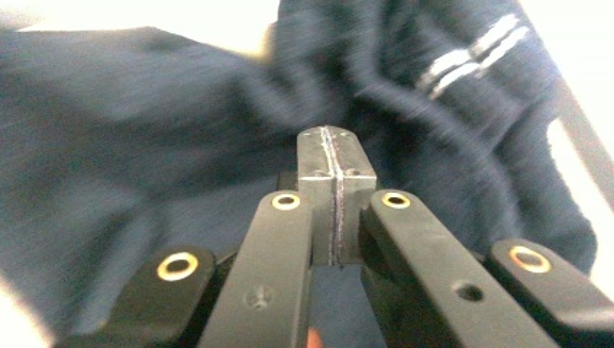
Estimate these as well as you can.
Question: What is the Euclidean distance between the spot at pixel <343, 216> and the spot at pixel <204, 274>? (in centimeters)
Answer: 5cm

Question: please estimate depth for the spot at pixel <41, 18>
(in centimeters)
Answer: 18cm

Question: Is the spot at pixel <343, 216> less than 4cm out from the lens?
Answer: no

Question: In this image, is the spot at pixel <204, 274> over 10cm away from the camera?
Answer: no

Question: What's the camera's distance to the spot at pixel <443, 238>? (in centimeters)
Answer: 7cm

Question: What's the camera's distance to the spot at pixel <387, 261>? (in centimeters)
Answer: 7cm

